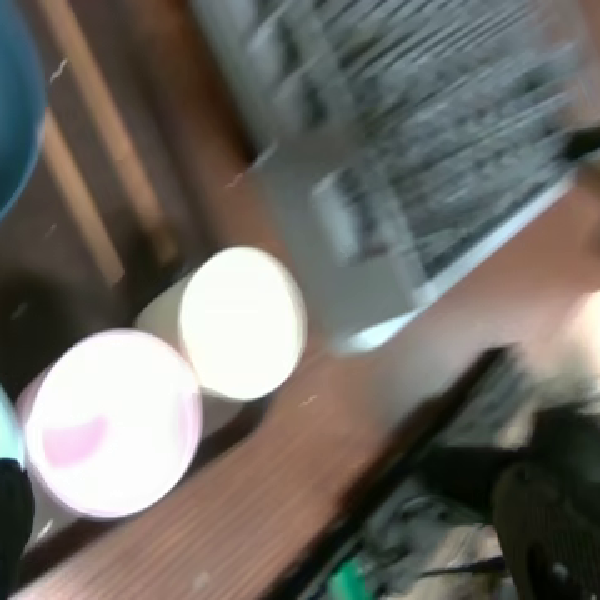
Question: teleop check: sideways distance from claw to the pale pinkish cup?
Answer: left: 67 millimetres

Question: How far must the jaws travel forward to reach the level of the pale pinkish cup?
Answer: approximately 128 millimetres

